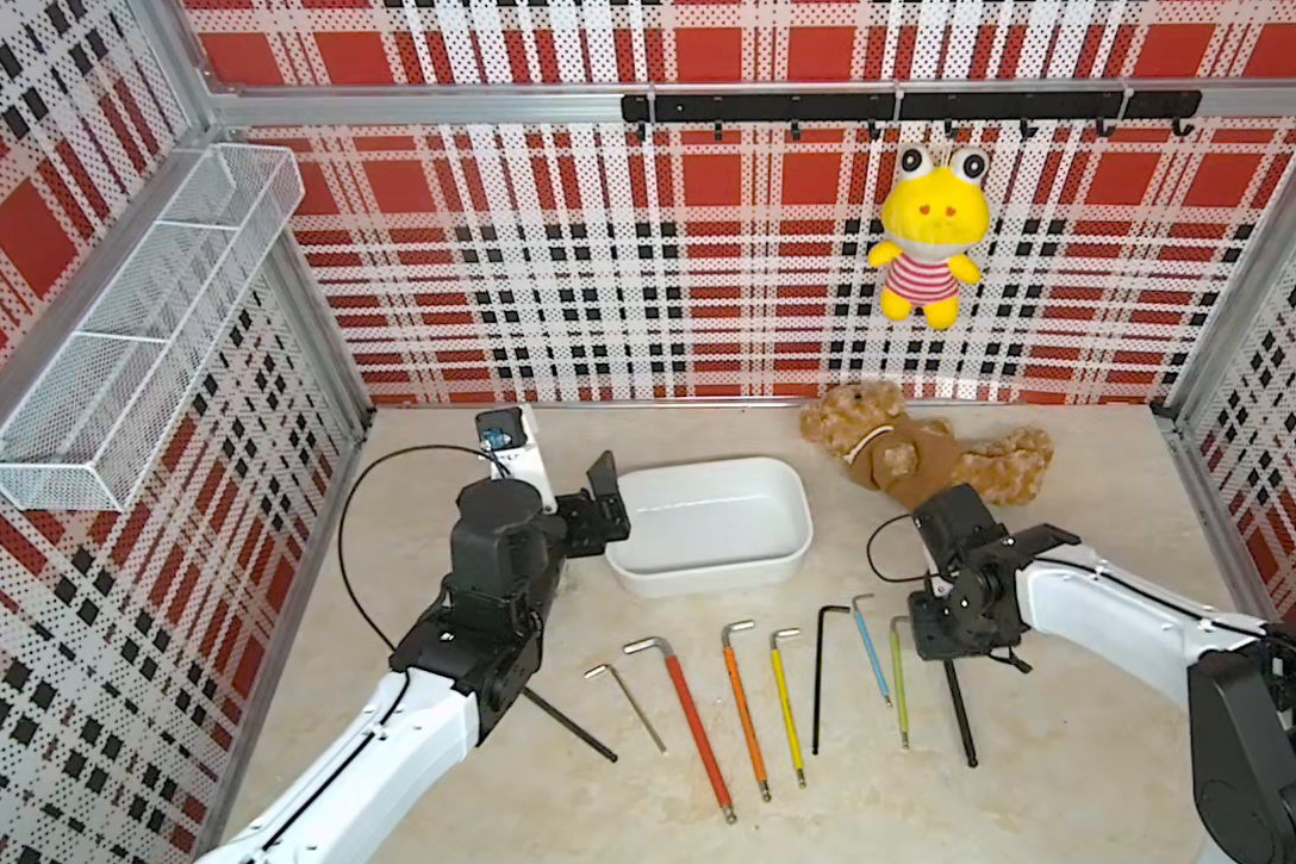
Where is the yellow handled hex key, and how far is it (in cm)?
(785, 695), 95.9 cm
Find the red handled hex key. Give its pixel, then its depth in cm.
(681, 689), 95.9 cm
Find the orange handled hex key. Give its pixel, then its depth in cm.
(745, 709), 94.4 cm
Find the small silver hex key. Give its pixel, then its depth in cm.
(603, 666), 97.7 cm
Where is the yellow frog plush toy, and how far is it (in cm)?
(934, 210), 93.0 cm
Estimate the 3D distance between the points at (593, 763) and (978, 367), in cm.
76.4
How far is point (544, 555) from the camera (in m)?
0.64
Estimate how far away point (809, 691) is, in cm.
96.4
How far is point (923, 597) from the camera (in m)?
0.87
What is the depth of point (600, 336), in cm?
121.3
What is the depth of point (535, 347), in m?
1.23
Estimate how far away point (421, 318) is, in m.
1.17
